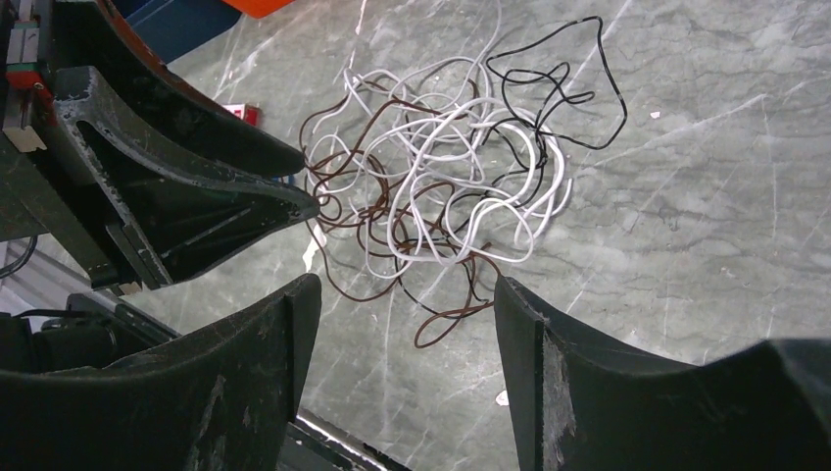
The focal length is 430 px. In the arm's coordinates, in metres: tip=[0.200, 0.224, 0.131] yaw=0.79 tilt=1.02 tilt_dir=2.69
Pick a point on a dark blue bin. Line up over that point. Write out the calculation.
Dark blue bin: at (174, 25)
Spot straight below the gripper: (511, 277)
Error right in the picture ≈ -0.285 m
Error up in the picture ≈ 0.218 m
Picture right, in the arm's axes = (cos(yaw), sin(yaw)) = (cos(0.79), sin(0.79)) = (0.704, 0.710)
Picture up, in the arm's axes = (-sin(yaw), cos(yaw)) = (-0.710, 0.704)
Move = error right × picture right + error up × picture up = -0.285 × (0.704, 0.710) + 0.218 × (-0.710, 0.704) = (-0.355, -0.049) m
Target = tip + move = (0.200, 0.224) + (-0.355, -0.049) = (-0.155, 0.175) m
Distance to move = √((-0.355)² + (-0.049)²) = 0.358 m
Lined up to begin with (within 0.02 m)? 0.358 ≥ 0.02, so no
